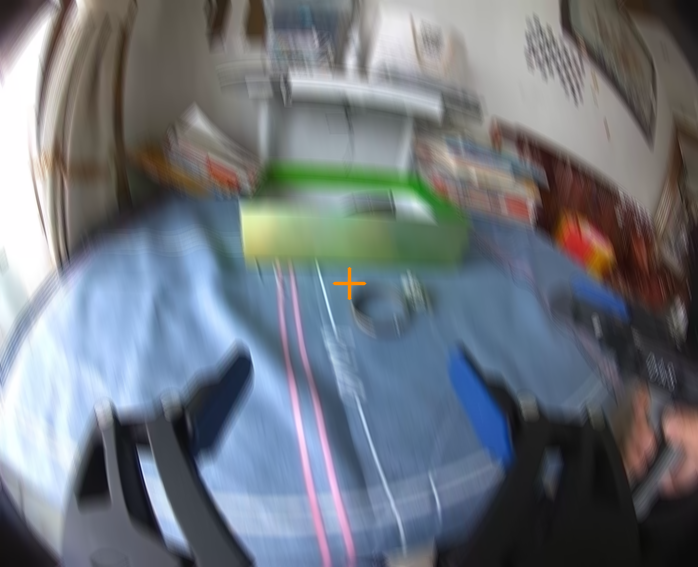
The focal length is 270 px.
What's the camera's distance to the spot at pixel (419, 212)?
45.0 centimeters.
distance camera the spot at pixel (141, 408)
13.4 centimeters.
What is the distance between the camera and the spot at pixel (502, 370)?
20.8 centimeters.
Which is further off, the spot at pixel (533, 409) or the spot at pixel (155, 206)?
The spot at pixel (155, 206).
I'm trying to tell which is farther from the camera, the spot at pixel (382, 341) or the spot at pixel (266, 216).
The spot at pixel (266, 216).
